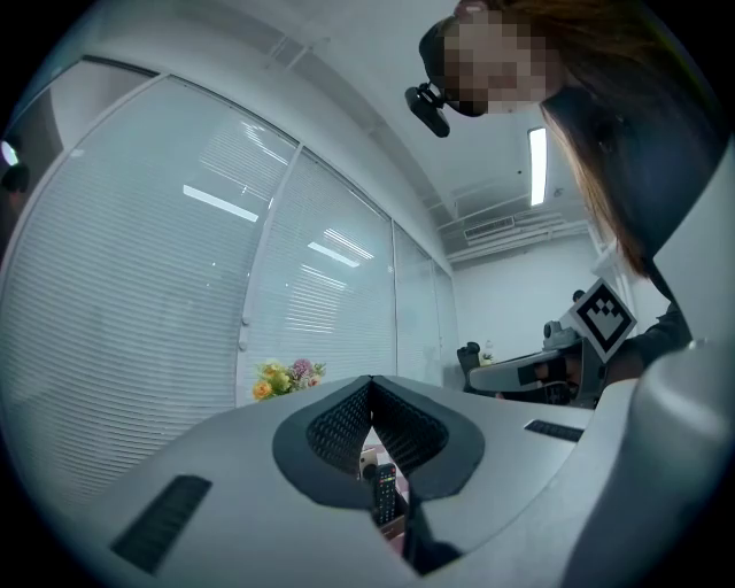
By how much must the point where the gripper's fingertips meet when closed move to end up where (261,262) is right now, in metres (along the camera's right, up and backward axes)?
(-0.469, 0.189, -0.557)

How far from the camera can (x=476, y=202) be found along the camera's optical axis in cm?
256.0

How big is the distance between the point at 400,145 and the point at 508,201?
2.040 m

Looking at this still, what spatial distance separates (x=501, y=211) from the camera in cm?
259.9

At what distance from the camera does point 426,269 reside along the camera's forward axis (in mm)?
2189

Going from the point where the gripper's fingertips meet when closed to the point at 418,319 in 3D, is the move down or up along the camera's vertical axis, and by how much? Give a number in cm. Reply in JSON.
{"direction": "down", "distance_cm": 21.5}

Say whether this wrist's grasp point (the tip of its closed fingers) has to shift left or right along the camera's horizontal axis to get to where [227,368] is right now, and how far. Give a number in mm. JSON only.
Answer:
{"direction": "left", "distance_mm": 529}

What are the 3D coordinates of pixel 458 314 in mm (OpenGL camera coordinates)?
(1702, -384, -3064)

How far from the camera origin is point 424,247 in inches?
88.54

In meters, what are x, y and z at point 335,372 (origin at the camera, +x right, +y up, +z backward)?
(-0.176, -0.419, -0.866)

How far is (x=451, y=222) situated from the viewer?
2872 mm

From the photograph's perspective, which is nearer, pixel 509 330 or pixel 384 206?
pixel 384 206

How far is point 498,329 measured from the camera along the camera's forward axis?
255.8 centimetres

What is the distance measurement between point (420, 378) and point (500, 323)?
2.041 m

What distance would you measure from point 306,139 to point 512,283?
3.556 metres

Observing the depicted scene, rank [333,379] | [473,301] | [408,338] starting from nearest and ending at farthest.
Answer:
1. [333,379]
2. [408,338]
3. [473,301]

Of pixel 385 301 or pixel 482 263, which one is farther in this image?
pixel 482 263

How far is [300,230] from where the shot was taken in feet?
2.803

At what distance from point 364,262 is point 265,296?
0.725m

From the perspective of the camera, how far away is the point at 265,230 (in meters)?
0.700

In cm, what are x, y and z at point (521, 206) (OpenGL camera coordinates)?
(277.7, 159.9, -234.0)

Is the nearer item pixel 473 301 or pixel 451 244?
pixel 473 301

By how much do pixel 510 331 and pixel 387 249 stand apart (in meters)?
2.622

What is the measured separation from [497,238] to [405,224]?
6.451 feet

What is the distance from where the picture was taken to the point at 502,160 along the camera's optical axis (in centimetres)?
174.0

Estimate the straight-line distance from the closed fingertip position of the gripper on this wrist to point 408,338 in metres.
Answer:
1.480

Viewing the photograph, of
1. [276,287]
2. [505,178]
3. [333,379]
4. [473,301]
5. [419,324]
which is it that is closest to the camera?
[276,287]
